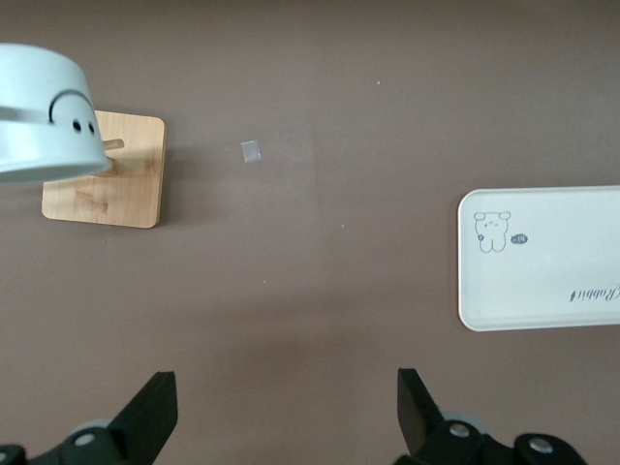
depth from camera for point <346, 233>
1: 10.4 inches 2: 22.4 inches
=> 2
At what distance from the camera does point <227, 439> appear?
1: 134.6 inches 2: 74.1 inches 3: 22.5 inches 4: 40.8 inches
=> 3
Now find how far point <346, 233> is from point <149, 107>.
1: 8.2 inches 2: 5.0 inches 3: 13.5 inches
=> 3
Find the depth of point <473, 69>.
1: 8.0 inches 2: 11.2 inches 3: 15.9 inches 4: 22.5 inches
=> 4
please estimate depth for point <314, 45>
1: 21.8 inches 2: 13.1 inches
=> 1
Checking: how far is point <149, 107> from my camera right now?
1: 15.0 inches 2: 21.3 inches
=> 2
